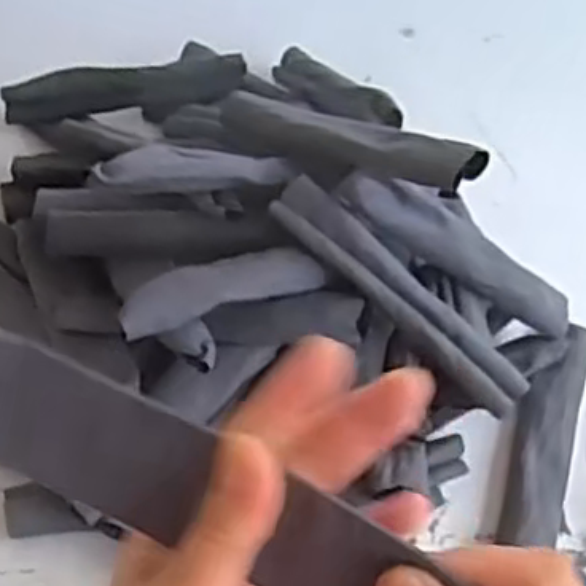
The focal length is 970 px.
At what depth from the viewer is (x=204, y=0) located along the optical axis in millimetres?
1002

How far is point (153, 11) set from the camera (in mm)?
1003

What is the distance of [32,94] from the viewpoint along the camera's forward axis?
74.9 centimetres

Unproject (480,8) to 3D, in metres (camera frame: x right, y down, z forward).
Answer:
(0.168, -0.257, 0.921)

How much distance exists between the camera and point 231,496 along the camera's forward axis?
289mm

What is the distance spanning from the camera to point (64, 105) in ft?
2.45

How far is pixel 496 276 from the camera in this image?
62.9 cm

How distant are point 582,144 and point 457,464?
34.4cm

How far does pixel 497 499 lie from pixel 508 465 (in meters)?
0.02

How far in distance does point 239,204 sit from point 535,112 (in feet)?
1.14

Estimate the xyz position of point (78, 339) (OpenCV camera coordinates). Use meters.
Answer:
(-0.132, 0.029, 0.586)

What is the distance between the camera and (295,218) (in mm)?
576

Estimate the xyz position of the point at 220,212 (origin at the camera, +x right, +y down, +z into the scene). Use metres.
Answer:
(-0.045, -0.048, 0.592)

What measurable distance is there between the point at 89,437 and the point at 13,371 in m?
0.03

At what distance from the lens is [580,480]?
2.055 ft

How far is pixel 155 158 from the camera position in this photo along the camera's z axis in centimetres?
56.7
